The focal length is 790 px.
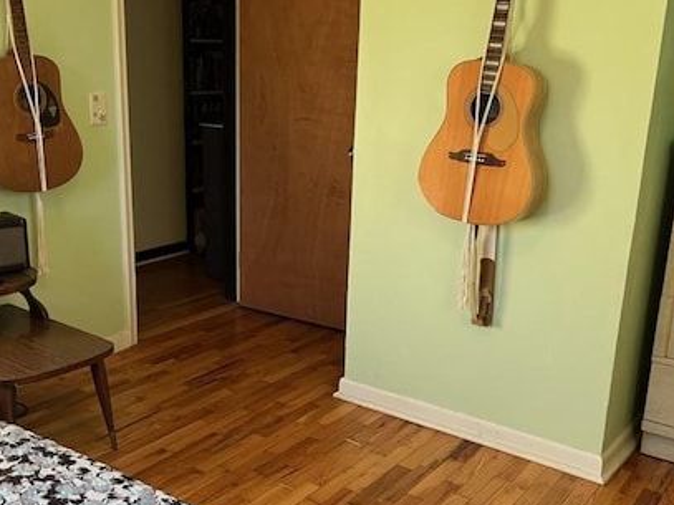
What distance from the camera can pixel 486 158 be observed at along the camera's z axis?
8.01 ft

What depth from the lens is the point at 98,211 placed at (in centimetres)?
320

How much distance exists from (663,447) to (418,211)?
1.13 meters

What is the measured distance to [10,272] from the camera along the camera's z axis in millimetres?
2560

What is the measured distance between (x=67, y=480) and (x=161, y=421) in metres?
1.31

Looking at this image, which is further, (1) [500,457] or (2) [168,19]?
(2) [168,19]

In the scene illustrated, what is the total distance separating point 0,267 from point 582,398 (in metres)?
1.92

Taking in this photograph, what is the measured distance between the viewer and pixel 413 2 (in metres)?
2.62

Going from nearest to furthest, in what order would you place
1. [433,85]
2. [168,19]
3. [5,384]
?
[5,384] < [433,85] < [168,19]

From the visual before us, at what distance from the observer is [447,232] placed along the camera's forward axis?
2695 millimetres

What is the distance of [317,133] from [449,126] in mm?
1228

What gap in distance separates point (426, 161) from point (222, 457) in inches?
46.3

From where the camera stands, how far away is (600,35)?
2316 millimetres

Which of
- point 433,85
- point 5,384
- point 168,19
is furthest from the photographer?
point 168,19

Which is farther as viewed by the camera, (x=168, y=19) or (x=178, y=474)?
(x=168, y=19)

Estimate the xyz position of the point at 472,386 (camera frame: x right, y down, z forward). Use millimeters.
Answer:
(465, 463, 2746)

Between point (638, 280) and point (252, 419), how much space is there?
1388 mm

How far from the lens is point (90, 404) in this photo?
9.56 ft

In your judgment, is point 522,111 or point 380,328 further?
point 380,328

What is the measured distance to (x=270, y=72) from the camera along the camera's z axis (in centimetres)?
371

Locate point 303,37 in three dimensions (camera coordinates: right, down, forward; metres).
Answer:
(-0.15, -0.96, 3.58)

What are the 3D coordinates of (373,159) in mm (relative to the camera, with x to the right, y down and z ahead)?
(126, -326, 2815)

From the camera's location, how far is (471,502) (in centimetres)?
239
